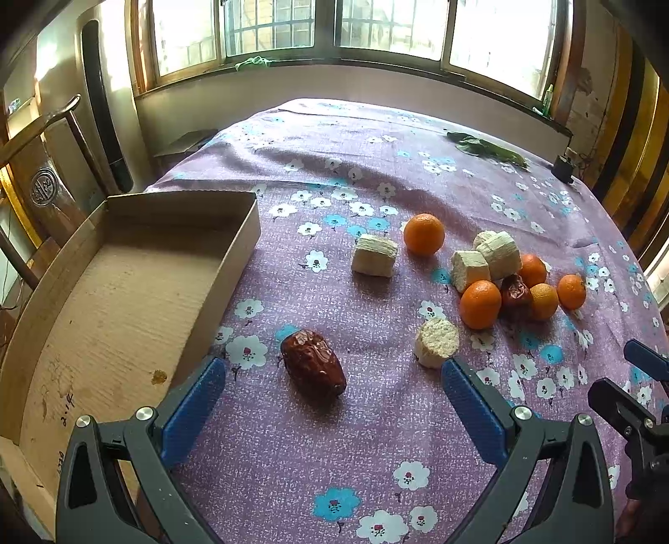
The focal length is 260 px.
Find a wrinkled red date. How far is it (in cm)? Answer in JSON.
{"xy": [312, 365], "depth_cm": 13.0}
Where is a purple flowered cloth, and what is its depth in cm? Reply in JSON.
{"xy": [389, 465], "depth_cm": 11.4}
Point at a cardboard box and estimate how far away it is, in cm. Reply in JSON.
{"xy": [124, 312], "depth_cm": 15.2}
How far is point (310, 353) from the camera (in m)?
0.13
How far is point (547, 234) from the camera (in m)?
0.26
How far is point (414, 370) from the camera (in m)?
0.15
